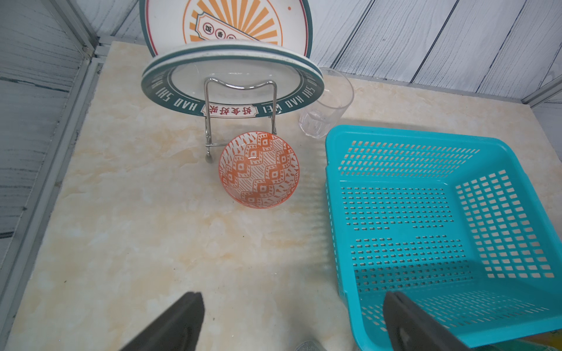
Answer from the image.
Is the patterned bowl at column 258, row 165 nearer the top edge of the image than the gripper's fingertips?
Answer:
Yes.
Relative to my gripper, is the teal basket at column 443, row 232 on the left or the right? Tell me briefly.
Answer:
Should be right.
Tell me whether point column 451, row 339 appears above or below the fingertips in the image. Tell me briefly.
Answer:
In the image, point column 451, row 339 is below the fingertips.
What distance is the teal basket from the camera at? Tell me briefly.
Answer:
Maybe 37.3 centimeters.
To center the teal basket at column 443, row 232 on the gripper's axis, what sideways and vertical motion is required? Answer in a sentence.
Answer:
The sideways and vertical offset from the gripper's axis to the teal basket at column 443, row 232 is 29.6 centimeters right and 15.4 centimeters down.
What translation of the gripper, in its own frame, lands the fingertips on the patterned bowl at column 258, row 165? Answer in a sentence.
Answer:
Move 4.9 centimeters left, 3.3 centimeters down and 24.8 centimeters forward.
